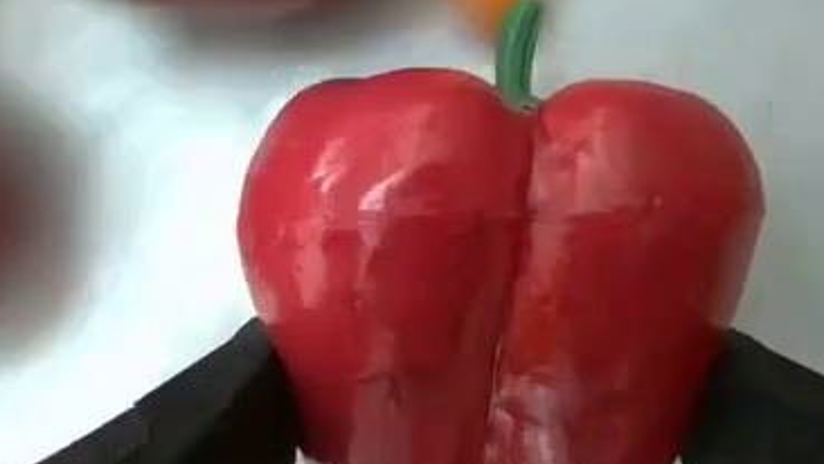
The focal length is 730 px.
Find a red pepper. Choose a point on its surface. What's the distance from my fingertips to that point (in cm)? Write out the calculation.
Where the fingertips would meet: at (486, 354), depth ≈ 11.0 cm
Red pepper: at (498, 239), depth ≈ 7.4 cm
Ahead = object depth - fingertip depth = 7.4 - 11.0 = -3.6 cm
Right of the fingertips ≈ -0.2 cm
Down from the fingertips ≈ -1.8 cm
Distance = √(ahead² + right² + down²) = √((-3.6)² + (-0.2)² + (-1.8)²) = 4.0 cm
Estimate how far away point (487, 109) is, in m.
0.075
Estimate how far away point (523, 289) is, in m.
0.077
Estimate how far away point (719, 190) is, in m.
0.075
